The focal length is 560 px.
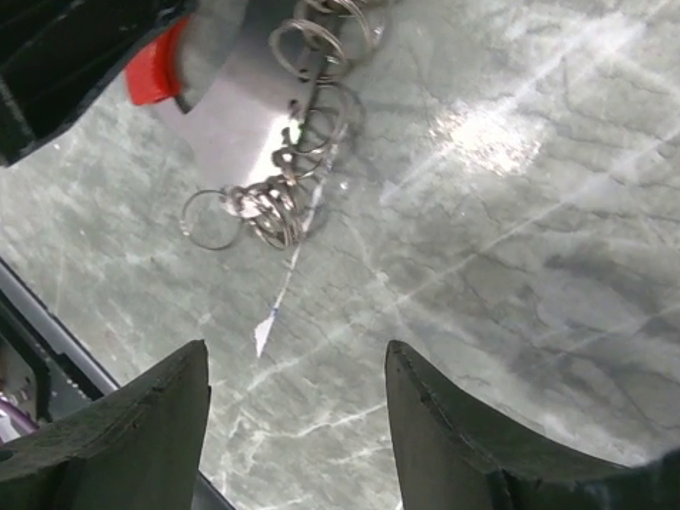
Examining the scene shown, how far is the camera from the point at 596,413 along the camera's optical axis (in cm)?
15.4

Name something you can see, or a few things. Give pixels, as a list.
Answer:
- small thin ring (209,219)

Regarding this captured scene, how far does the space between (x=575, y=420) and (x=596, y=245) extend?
52mm

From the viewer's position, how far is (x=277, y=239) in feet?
0.67

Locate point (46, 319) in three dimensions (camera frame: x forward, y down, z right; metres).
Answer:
(0.363, 0.043, -0.196)

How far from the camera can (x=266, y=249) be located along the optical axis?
0.689 feet

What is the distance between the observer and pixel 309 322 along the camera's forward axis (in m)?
0.21

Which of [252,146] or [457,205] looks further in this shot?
[252,146]

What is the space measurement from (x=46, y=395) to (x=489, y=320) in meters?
0.34

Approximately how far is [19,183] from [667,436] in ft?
1.07

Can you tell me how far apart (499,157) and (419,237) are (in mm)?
34

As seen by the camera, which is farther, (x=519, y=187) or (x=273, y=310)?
(x=273, y=310)

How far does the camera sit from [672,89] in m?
0.12

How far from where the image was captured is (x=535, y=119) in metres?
0.14

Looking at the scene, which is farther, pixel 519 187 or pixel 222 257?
pixel 222 257

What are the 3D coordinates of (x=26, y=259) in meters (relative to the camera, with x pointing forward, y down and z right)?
(0.339, 0.003, -0.195)

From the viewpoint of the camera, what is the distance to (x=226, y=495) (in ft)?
0.93

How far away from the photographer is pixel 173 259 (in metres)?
0.25
